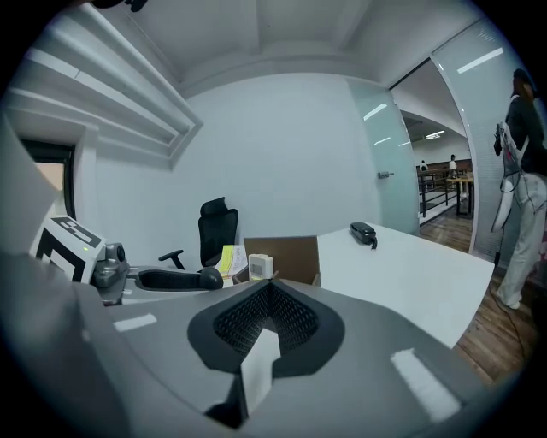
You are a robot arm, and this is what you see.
**Question:** Give the depth of the surface at (266, 190) relative to the camera.
**Answer:** 4.2 feet.

**Question:** Find the distance between the surface at (184, 216) and the camera.
**Answer:** 4.3 feet.

**Question:** Depth of the surface at (254, 159) from the viewer?
**Answer:** 4.0 feet.

**Question:** Q: distance between the surface at (310, 152) and the surface at (254, 159)?
**Answer:** 1.9 feet.

**Question:** the camera and the surface at (348, 195) more than 7 feet apart? (Y/N)
**Answer:** N.

**Question:** So how far away from us is the surface at (191, 137) in this picture?
**Answer:** 3.9 feet.

**Question:** What depth does the camera see the surface at (310, 152) at?
**Answer:** 4.0 feet.

